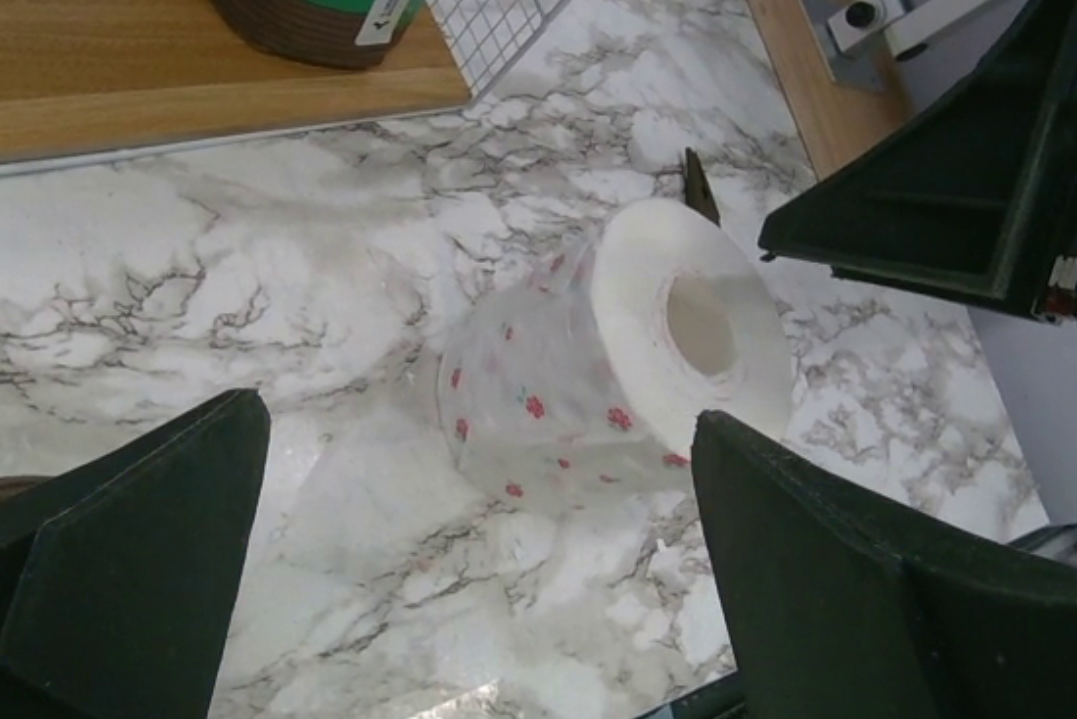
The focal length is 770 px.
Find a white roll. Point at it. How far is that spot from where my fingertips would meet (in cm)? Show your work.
Where the fingertips would meet: at (469, 431), depth: about 14.9 cm
White roll: at (582, 373), depth: about 27.5 cm
Ahead = object depth - fingertip depth = 27.5 - 14.9 = 12.6 cm
Right of the fingertips: about 3.5 cm
Down from the fingertips: about -0.5 cm
Total distance = sqrt(ahead^2 + right^2 + down^2) = sqrt(12.6^2 + 3.5^2 + (-0.5)^2) = 13.1 cm
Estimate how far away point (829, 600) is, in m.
0.085
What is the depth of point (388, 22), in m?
0.350
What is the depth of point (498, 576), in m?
0.345
